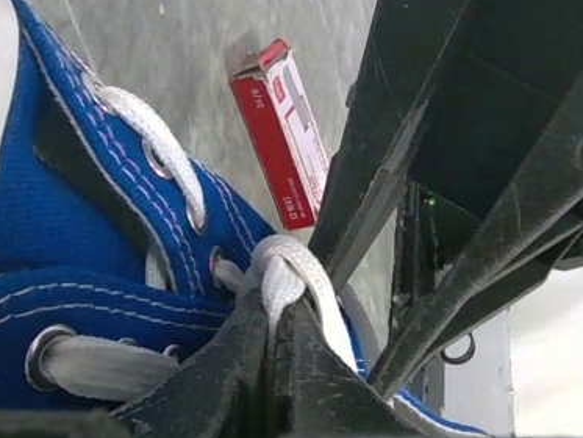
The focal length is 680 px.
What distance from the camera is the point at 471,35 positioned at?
149 millimetres

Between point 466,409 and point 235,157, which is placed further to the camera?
point 466,409

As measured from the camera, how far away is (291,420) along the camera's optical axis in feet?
0.263

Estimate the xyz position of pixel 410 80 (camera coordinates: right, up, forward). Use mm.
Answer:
(26, 30, 146)

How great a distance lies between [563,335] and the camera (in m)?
1.491

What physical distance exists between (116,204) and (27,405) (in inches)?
1.46

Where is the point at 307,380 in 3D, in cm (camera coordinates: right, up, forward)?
(0.2, -2.3, 9.4)

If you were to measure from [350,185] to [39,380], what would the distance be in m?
0.080

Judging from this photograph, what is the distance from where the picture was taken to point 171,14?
23.1cm

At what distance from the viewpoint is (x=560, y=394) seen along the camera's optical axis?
67.81 inches

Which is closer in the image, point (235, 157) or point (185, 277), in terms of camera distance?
point (185, 277)

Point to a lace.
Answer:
(299, 271)

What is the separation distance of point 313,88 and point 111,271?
25.3cm

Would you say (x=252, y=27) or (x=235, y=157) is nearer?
(x=235, y=157)

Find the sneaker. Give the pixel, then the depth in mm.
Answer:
[52,236], 104 mm

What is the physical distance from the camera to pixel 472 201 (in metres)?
0.172

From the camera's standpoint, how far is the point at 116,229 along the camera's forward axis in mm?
119

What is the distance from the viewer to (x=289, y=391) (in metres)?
0.090

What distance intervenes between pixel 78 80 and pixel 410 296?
352mm
